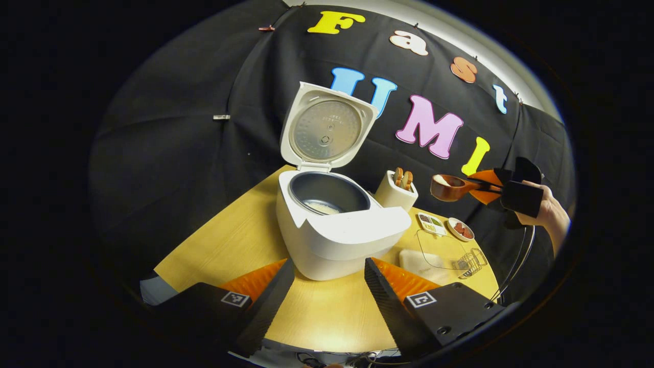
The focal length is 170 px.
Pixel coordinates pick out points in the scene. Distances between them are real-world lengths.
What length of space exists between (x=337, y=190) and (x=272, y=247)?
10.07 inches

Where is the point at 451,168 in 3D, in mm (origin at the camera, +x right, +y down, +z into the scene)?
(712, -124, 735)

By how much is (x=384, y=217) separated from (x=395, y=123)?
641 millimetres

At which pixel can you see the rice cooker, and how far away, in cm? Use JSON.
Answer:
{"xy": [337, 230], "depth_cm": 22.3}

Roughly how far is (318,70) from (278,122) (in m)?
0.38

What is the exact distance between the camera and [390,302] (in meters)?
0.07

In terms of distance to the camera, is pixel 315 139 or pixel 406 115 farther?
pixel 406 115

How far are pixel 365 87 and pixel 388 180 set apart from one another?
0.52 meters

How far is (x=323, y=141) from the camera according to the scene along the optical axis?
42.7 cm

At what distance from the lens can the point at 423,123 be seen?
0.67 meters

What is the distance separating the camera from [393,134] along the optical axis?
725 mm

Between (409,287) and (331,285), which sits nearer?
(409,287)

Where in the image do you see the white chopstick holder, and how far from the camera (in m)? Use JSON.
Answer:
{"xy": [396, 194], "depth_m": 0.525}

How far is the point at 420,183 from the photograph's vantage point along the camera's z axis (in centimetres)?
80.9

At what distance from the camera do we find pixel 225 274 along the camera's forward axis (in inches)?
9.48

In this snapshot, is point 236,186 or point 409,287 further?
point 236,186

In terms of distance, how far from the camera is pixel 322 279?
27.9cm

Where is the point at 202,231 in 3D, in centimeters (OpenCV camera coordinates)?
(-31.9, 12.7, 31.2)

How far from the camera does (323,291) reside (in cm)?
28.1
